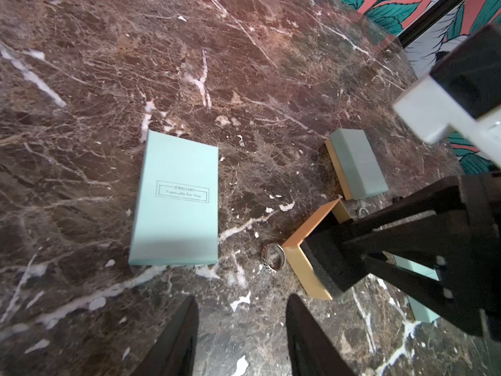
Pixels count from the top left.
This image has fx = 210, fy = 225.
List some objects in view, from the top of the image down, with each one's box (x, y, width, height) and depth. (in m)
small teal box: [330, 129, 58, 70]; 0.244 m
small teal box: [129, 130, 89, 135]; 0.132 m
silver ring: [261, 243, 25, 30]; 0.188 m

